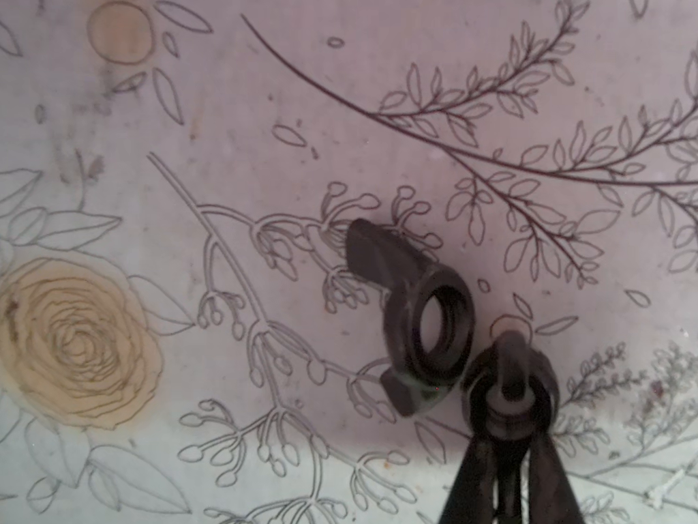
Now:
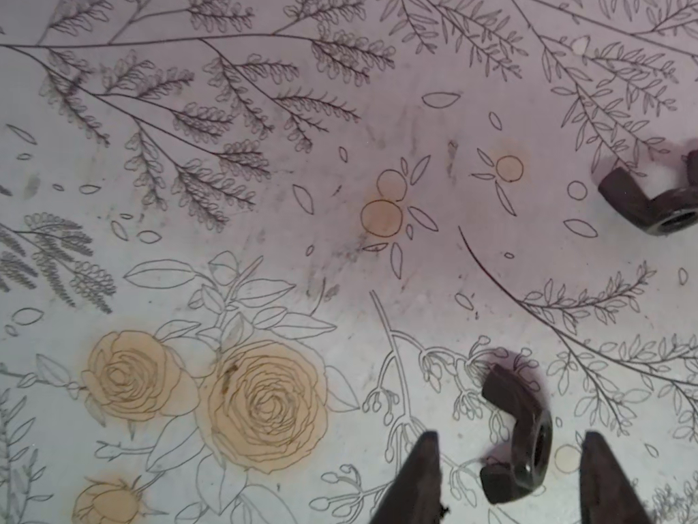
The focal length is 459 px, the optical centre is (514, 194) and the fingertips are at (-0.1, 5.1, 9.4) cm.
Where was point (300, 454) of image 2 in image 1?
[143, 397]
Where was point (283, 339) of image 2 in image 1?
[59, 252]
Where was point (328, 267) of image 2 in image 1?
[75, 132]
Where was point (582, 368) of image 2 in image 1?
[500, 198]
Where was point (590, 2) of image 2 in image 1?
out of view
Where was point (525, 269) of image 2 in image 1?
[368, 59]
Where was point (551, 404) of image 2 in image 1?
[465, 263]
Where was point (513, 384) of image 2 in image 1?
[382, 243]
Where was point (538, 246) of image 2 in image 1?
[378, 13]
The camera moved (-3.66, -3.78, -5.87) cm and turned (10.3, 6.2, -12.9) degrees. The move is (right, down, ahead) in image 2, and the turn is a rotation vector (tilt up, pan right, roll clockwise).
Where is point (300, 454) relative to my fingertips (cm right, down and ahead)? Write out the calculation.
In image 1: (143, 397)
Lens distortion: small
With the camera's turn undone = (143, 397) rotated by (-10.3, -6.2, 12.9) degrees = (-45, 418)
Shift in x = -45 − 300 = -345 px
Pixels from centre = -45 − 514 = -559 px
Depth = (focal length × move right − pixels from centre × move ahead) ÷ shift = (459 × (-3.66) − (-559) × (-5.87)) ÷ (-345) = (-1679.94 − 3281.33) ÷ (-345) = -4961.27 ÷ (-345) = 14.4 cm
Right of the camera ≈ -6.7 cm
Down from the camera ≈ 7.6 cm
From the fingertips = (right, down, depth) − fingertips = (-6.7, 7.6, 14.4) − (-0.1, 5.1, 9.4) = (-6.6, 2.5, 5.0) cm
Would closing now pinch that exact spot? no
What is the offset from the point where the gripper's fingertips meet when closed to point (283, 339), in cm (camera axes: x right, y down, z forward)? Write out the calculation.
In image 1: (59, 252)
Lens distortion: small
With the camera's turn undone = (59, 252) rotated by (-10.3, -6.2, 12.9) degrees = (-75, 224)
Shift in x = -75 − 283 = -358 px
Pixels from centre = -75 − 514 = -589 px
Depth = (focal length × move right − pixels from centre × move ahead) ÷ shift = (459 × (-3.66) − (-589) × (-5.87)) ÷ (-358) = (-1679.94 − 3457.43) ÷ (-358) = -5137.37 ÷ (-358) = 14.4 cm
Right of the camera ≈ -7.2 cm
Down from the camera ≈ 4.2 cm
From the fingertips = (right, down, depth) − fingertips = (-7.2, 4.2, 14.4) − (-0.1, 5.1, 9.4) = (-7.1, -0.9, 5.0) cm
Would closing now pinch that exact spot? no
